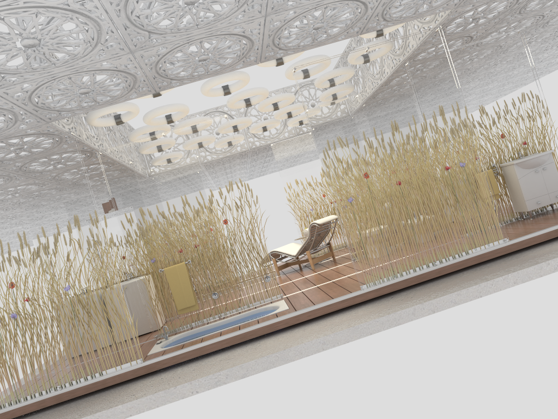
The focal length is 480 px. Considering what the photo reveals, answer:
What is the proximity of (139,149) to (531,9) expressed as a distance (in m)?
5.79

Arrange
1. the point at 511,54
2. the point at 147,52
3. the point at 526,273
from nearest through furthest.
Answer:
the point at 147,52, the point at 526,273, the point at 511,54

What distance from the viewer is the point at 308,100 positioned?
5.41 m

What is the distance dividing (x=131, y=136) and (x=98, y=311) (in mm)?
3599

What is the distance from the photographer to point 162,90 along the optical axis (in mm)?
5387

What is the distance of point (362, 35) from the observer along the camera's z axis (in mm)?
6335

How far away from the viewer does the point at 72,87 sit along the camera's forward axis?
4.55 metres

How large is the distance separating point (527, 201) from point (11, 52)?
6.21 meters

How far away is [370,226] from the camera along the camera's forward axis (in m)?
5.41

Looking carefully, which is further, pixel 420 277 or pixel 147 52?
pixel 420 277

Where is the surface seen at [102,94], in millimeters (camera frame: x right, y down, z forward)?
(-1820, -1181, 4974)

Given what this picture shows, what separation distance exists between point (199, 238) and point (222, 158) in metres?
1.13

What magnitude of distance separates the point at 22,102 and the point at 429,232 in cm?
439

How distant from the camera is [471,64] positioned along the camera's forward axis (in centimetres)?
689

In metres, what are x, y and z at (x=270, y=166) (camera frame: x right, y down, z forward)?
(-0.29, -1.46, 16.54)

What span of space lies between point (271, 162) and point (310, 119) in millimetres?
10157

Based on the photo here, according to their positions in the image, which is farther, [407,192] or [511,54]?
[511,54]

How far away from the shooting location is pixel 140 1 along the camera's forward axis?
11.2 feet

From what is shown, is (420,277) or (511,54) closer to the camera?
(420,277)

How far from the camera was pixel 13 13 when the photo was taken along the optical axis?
3083mm

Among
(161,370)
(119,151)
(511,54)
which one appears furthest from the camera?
(511,54)

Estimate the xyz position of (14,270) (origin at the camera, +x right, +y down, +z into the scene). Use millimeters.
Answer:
(-2785, 645, 5088)

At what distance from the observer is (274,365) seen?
4592 millimetres
